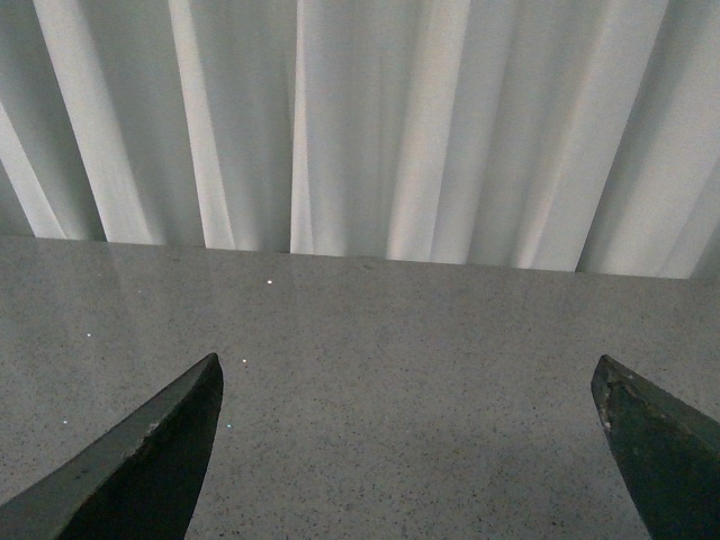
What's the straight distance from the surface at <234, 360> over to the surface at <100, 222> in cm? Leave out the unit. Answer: 40.8
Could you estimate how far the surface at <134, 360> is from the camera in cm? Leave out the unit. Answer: 47.9
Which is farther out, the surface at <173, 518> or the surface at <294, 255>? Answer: surface at <294, 255>
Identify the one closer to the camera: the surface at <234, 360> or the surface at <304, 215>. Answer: surface at <234, 360>
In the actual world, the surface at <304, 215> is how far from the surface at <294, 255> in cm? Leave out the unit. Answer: 7.1
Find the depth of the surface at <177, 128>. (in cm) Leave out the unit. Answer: 60.7
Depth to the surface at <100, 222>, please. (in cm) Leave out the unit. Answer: 72.0
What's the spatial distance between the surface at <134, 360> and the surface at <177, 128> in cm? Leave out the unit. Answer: 31.8
